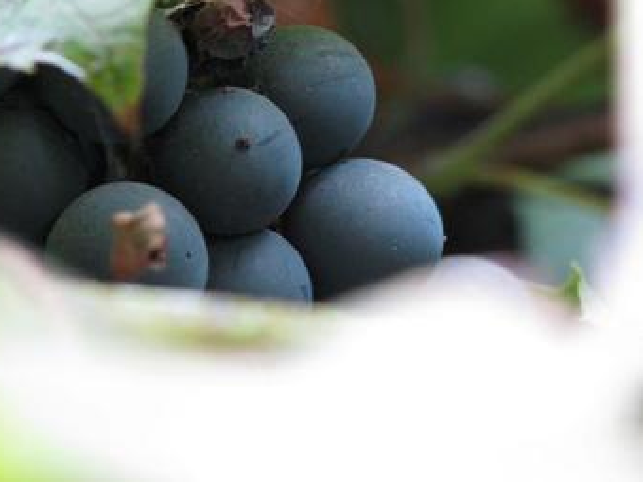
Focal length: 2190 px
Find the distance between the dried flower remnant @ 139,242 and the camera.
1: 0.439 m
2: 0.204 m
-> 2: 0.204 m
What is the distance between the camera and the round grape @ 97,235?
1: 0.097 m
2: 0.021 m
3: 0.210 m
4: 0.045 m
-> 3: 0.210 m
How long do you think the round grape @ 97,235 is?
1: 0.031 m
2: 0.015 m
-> 2: 0.015 m
